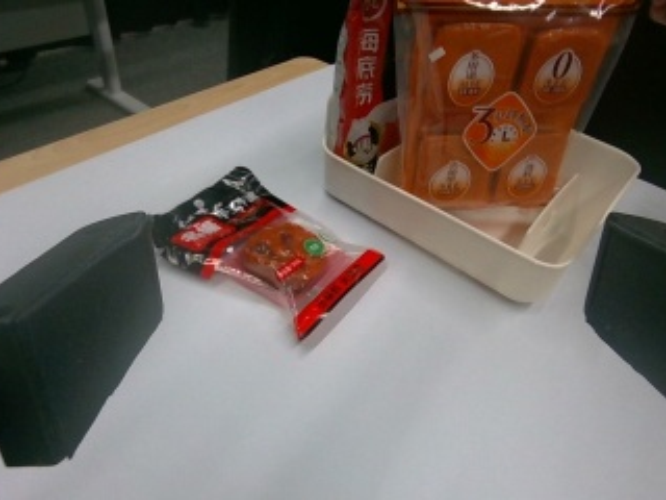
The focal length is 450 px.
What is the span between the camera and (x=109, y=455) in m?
0.235

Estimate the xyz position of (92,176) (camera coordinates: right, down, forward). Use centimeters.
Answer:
(-21.1, -6.5, 40.1)

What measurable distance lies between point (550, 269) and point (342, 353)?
15.4 centimetres

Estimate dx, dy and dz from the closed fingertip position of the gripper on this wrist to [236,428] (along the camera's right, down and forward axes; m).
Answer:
(-0.061, 0.104, 0.146)

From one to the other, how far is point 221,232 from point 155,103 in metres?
1.678

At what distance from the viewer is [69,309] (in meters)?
0.063

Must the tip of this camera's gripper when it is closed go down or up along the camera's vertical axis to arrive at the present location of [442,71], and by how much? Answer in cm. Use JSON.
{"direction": "up", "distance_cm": 11.8}

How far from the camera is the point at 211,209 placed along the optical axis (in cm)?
37.2

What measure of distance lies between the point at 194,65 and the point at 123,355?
90.55 inches

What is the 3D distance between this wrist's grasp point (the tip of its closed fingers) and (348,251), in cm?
25.2

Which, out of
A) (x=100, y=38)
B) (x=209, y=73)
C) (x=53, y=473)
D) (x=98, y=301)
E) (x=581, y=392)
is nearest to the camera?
(x=98, y=301)

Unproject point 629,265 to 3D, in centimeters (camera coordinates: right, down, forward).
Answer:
(5.1, 0.3, 7.6)

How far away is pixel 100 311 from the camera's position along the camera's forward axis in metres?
0.069

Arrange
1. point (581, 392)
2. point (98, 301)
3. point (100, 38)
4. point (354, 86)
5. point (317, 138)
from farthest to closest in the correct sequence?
point (100, 38) > point (317, 138) > point (354, 86) > point (581, 392) > point (98, 301)

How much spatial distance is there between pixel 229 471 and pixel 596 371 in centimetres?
25.3

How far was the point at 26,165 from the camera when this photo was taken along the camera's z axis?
43.0cm

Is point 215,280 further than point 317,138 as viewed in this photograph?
No

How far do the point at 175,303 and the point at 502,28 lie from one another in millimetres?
290

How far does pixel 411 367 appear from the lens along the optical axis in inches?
11.72

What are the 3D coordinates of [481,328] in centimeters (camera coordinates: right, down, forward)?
(11.0, 5.7, 32.9)

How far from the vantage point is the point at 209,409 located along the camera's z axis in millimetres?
260

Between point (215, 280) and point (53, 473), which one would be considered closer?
point (53, 473)

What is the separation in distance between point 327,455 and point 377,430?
33 mm

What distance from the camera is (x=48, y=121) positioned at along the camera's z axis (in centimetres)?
163.4

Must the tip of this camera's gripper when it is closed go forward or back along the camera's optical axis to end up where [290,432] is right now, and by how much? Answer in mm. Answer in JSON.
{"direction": "forward", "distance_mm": 148}

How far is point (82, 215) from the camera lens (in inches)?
14.31

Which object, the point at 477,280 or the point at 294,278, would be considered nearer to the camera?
the point at 294,278
